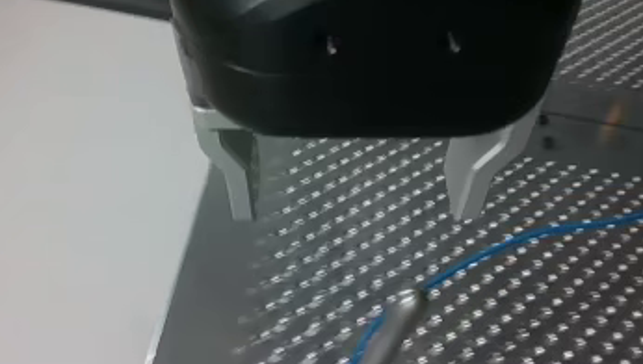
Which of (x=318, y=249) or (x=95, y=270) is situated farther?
(x=318, y=249)

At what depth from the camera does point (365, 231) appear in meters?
0.417

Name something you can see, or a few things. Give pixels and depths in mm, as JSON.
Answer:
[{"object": "upright post", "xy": [394, 314], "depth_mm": 206}]

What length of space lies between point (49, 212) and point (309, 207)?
0.183 metres

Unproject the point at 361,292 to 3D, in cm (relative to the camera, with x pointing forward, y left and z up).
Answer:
(38.4, -2.7, -7.5)

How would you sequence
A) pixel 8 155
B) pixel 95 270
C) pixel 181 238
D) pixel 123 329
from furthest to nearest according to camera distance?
pixel 8 155, pixel 181 238, pixel 95 270, pixel 123 329

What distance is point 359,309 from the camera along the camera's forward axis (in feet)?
1.226

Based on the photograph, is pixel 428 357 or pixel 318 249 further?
pixel 318 249

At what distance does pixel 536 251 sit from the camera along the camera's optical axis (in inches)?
16.98

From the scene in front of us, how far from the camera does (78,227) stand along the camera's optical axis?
0.388m

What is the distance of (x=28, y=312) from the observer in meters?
0.341

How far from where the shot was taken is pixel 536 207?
46.1cm

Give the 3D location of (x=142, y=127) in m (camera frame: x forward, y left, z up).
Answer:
(0.472, 0.150, 0.046)

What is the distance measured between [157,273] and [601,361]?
301 mm

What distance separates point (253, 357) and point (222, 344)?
2.1cm

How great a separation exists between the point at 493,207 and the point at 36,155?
357 millimetres

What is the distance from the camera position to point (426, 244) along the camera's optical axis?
419 mm

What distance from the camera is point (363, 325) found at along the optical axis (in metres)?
0.367
